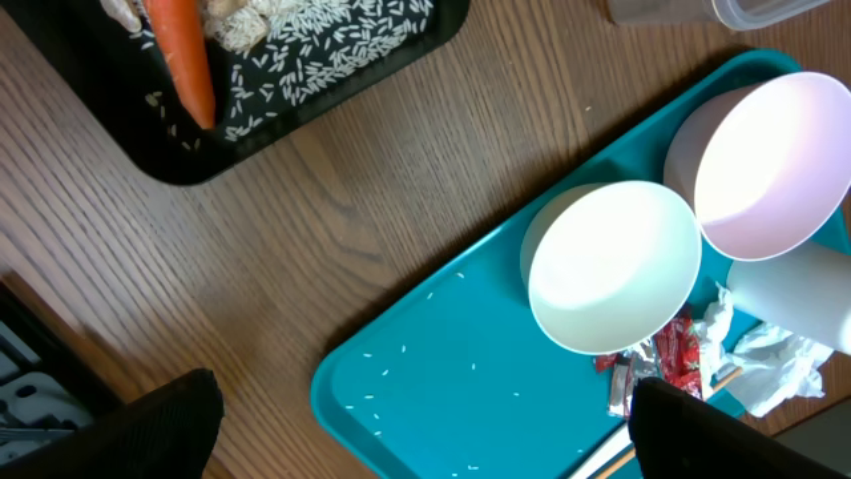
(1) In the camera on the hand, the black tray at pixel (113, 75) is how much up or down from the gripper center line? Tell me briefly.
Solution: Around 52mm up, I think.
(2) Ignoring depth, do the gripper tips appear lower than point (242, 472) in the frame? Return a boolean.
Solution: False.
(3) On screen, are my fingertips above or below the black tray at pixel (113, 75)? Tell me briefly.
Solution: The fingertips appear below the black tray at pixel (113, 75) in the image.
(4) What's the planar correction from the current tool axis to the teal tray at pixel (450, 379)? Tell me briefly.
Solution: Move 18mm to the right and 170mm down.
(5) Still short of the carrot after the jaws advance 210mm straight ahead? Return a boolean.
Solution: False
